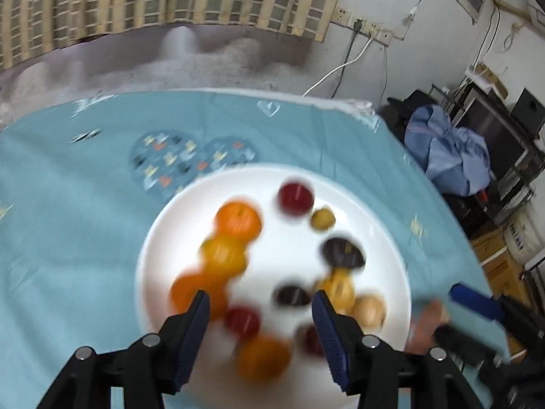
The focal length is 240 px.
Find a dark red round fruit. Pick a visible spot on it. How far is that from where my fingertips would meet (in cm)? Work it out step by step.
Where the fingertips would meet: pixel (259, 295), depth ≈ 13.1 cm
Dark red round fruit: pixel (295, 199), depth ≈ 24.3 cm
Ahead = object depth - fingertip depth = 24.3 - 13.1 = 11.2 cm
Right of the fingertips ≈ 3.7 cm
Down from the fingertips ≈ -6.9 cm
Total distance = √(ahead² + right² + down²) = √(11.2² + 3.7² + (-6.9)²) = 13.7 cm
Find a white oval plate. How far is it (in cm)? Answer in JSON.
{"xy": [306, 397], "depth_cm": 16.0}
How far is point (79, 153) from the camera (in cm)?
25.2
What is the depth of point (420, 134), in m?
0.773
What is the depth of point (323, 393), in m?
0.163
